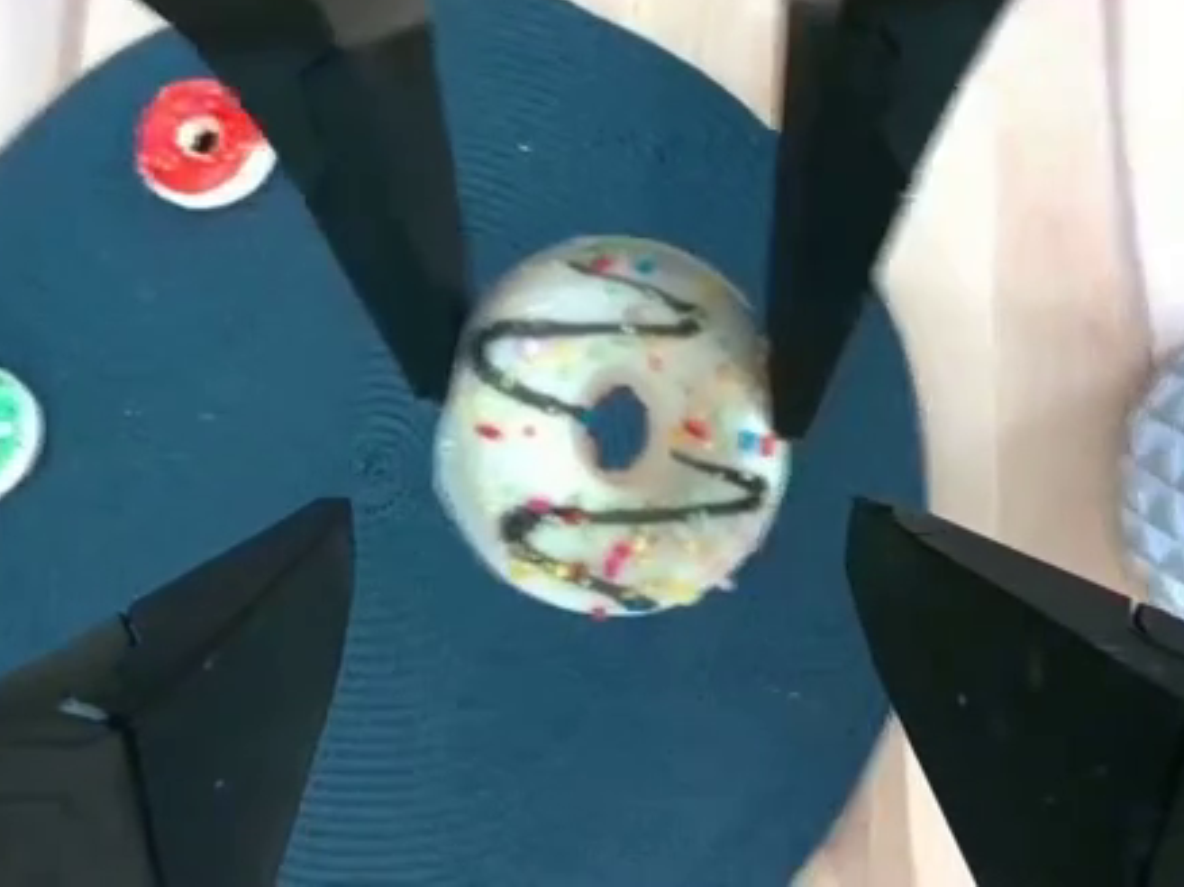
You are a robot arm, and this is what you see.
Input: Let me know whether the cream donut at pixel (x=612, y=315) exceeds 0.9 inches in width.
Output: yes
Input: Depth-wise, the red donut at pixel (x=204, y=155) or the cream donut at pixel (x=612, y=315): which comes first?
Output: the cream donut
